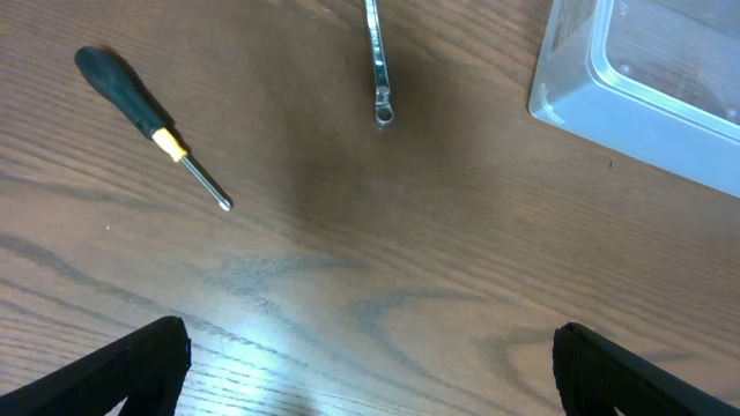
Operator: If the screwdriver at (104,71) and the shiny metal wrench at (384,111) were packed in a box in reverse order from how the photo shows them, which side would the shiny metal wrench at (384,111) be on, right or left?
Robot: left
Operator: Suppose the picture is spun 180°: on which side of the shiny metal wrench at (384,111) does the screwdriver at (104,71) land, right or left?
Robot: right
